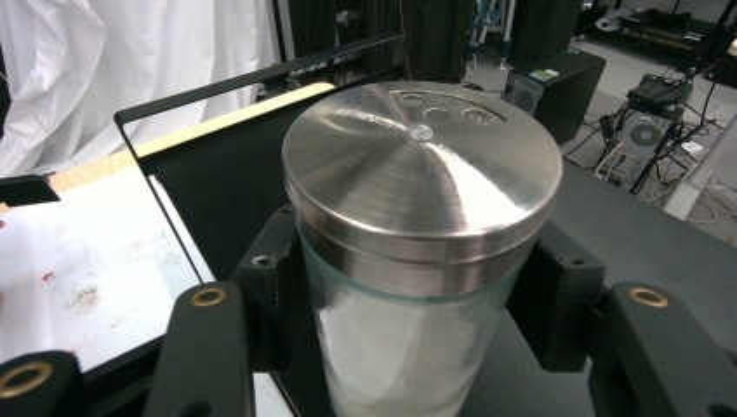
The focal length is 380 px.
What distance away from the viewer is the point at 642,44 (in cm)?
234.6

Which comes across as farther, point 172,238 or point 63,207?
point 63,207

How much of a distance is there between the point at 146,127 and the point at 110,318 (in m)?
1.49

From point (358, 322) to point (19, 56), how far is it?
5.777ft

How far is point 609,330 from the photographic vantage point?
65 mm

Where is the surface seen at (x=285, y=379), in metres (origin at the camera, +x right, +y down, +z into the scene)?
(-0.030, 0.062, 0.136)

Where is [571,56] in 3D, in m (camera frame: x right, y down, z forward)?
(0.834, -0.624, 1.533)

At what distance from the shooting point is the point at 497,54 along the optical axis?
2343mm

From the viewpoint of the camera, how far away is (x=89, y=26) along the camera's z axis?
51.11 inches

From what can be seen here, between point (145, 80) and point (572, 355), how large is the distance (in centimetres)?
182.4

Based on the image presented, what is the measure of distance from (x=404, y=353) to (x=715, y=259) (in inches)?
7.38

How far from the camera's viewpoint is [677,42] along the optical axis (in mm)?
2186

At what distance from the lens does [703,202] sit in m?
1.46

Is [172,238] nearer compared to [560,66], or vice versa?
[172,238]

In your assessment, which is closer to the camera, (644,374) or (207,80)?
(644,374)

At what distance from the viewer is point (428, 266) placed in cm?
4.9

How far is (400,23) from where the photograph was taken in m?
1.39

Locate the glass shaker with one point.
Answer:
(409, 287)
